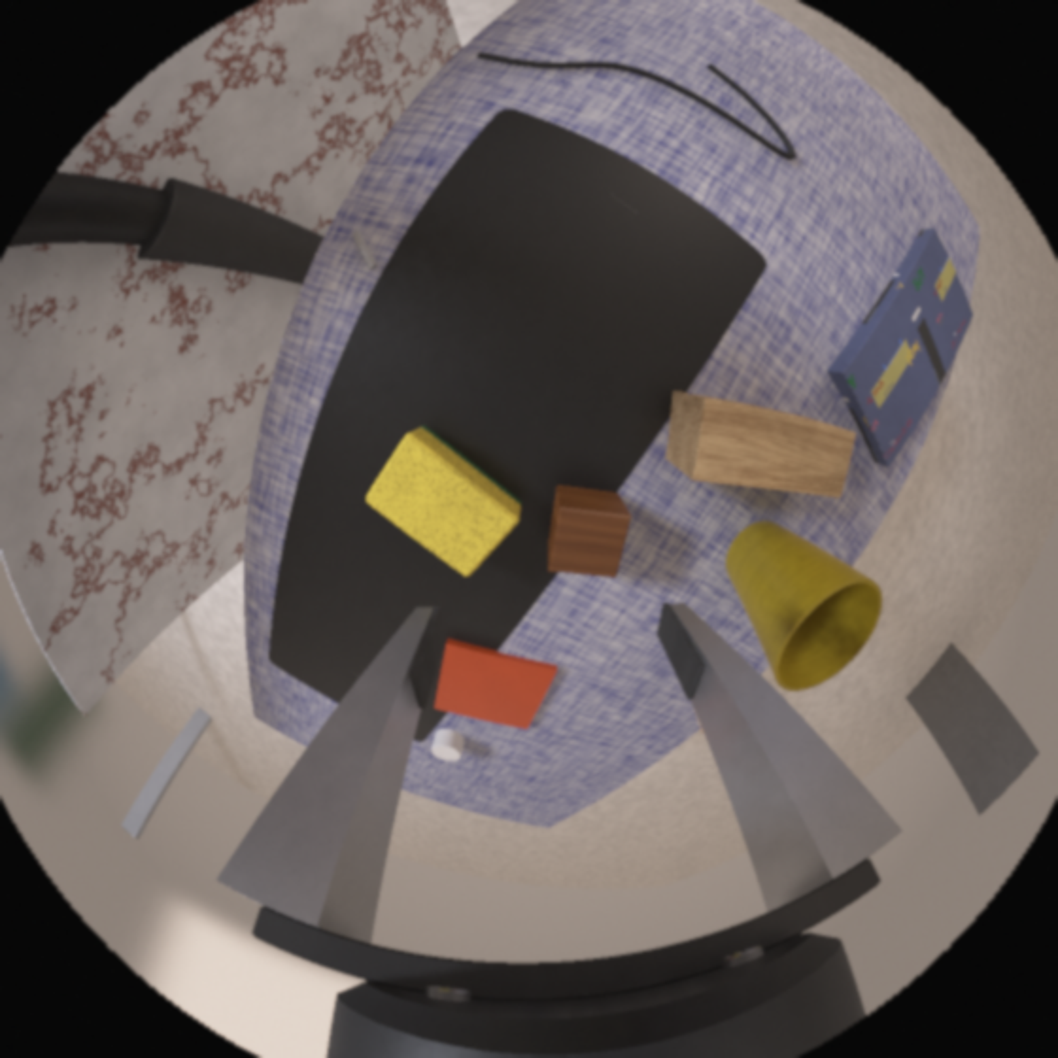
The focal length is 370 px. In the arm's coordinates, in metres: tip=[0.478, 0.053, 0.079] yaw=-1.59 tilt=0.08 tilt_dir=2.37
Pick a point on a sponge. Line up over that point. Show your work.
Sponge: at (444, 501)
Going straight down, the gripper lands at: (549, 474)
Error right in the image ≈ -0.063 m
Error up in the image ≈ -0.007 m
Image right, in the arm's axes = (cos(yaw), sin(yaw)) = (cos(-1.59), sin(-1.59)) = (-0.019, -1.000)
Image up, in the arm's axes = (-sin(yaw), cos(yaw)) = (1.000, -0.019)
Move = error right × image right + error up × image up = -0.063 × (-0.019, -1.000) + (-0.007) × (1.000, -0.019) = (-0.006, 0.063) m
Target = tip + move = (0.478, 0.053) + (-0.006, 0.063) = (0.472, 0.116) m
Distance to move = √((-0.006)² + 0.063²) = 0.063 m
Already lined up (within 0.02 m)? 0.063 ≥ 0.02, so no
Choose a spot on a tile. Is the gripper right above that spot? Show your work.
Tile: at (492, 684)
Going straight down, the gripper lands at: (549, 474)
Error right in the image ≈ -0.046 m
Error up in the image ≈ -0.196 m
Image right, in the arm's axes = (cos(yaw), sin(yaw)) = (cos(-1.59), sin(-1.59)) = (-0.019, -1.000)
Image up, in the arm's axes = (-sin(yaw), cos(yaw)) = (1.000, -0.019)
Move = error right × image right + error up × image up = -0.046 × (-0.019, -1.000) + (-0.196) × (1.000, -0.019) = (-0.195, 0.050) m
Target = tip + move = (0.478, 0.053) + (-0.195, 0.050) = (0.283, 0.103) m
Distance to move = √((-0.195)² + 0.050²) = 0.201 m
Lined up (within 0.02 m)? 0.201 ≥ 0.02, so no
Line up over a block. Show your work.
Block: at (588, 531)
Going straight down, the gripper lands at: (549, 474)
Error right in the image ≈ 0.023 m
Error up in the image ≈ -0.021 m
Image right, in the arm's axes = (cos(yaw), sin(yaw)) = (cos(-1.59), sin(-1.59)) = (-0.019, -1.000)
Image up, in the arm's axes = (-sin(yaw), cos(yaw)) = (1.000, -0.019)
Move = error right × image right + error up × image up = 0.023 × (-0.019, -1.000) + (-0.021) × (1.000, -0.019) = (-0.021, -0.023) m
Target = tip + move = (0.478, 0.053) + (-0.021, -0.023) = (0.457, 0.030) m
Distance to move = √((-0.021)² + (-0.023)²) = 0.031 m
Already lined up (within 0.02 m)? 0.031 ≥ 0.02, so no
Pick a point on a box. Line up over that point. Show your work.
Box: at (885, 359)
Going straight down, the gripper lands at: (549, 474)
Error right in the image ≈ 0.262 m
Error up in the image ≈ 0.119 m
Image right, in the arm's axes = (cos(yaw), sin(yaw)) = (cos(-1.59), sin(-1.59)) = (-0.019, -1.000)
Image up, in the arm's axes = (-sin(yaw), cos(yaw)) = (1.000, -0.019)
Move = error right × image right + error up × image up = 0.262 × (-0.019, -1.000) + 0.119 × (1.000, -0.019) = (0.114, -0.264) m
Target = tip + move = (0.478, 0.053) + (0.114, -0.264) = (0.592, -0.211) m
Distance to move = √(0.114² + (-0.264)²) = 0.288 m
Already lined up (within 0.02 m)? 0.288 ≥ 0.02, so no
